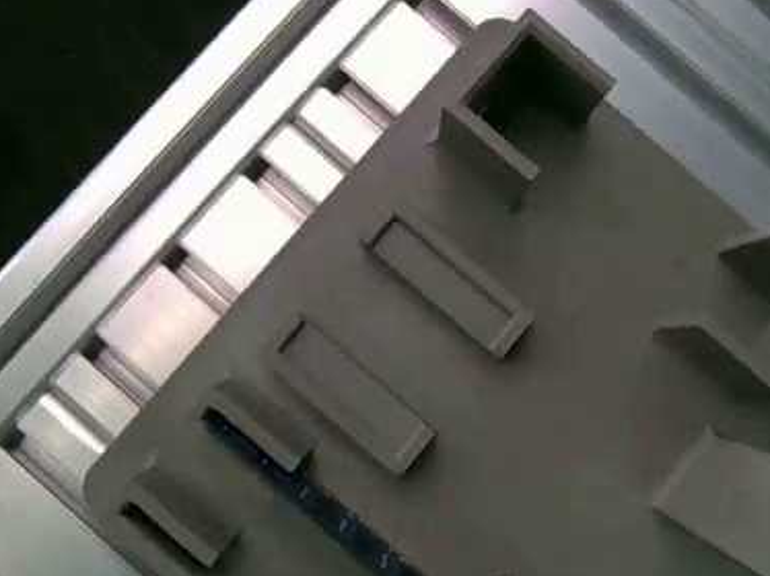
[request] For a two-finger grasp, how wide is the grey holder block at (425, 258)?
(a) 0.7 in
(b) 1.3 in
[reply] (a) 0.7 in
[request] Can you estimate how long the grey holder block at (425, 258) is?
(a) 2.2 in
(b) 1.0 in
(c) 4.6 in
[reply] (a) 2.2 in
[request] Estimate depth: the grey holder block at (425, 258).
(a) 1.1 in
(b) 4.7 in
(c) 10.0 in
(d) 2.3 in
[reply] (c) 10.0 in
